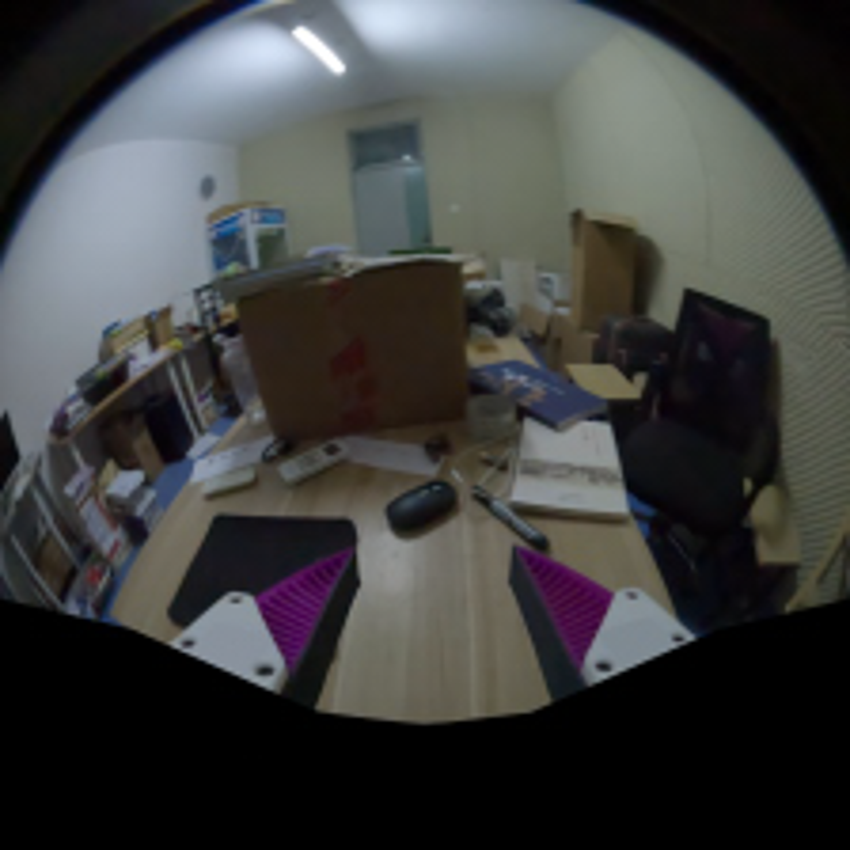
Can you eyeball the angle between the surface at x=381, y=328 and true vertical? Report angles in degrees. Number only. 1
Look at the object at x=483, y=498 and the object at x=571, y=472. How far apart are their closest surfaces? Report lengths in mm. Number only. 9
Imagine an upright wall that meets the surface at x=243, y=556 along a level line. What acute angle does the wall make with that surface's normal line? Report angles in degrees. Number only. 3
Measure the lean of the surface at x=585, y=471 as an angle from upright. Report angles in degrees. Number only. 89
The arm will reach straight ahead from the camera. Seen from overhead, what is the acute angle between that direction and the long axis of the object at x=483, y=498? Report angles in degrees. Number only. 30
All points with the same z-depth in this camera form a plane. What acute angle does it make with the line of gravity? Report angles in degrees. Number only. 31
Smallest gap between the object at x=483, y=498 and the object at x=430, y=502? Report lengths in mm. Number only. 29
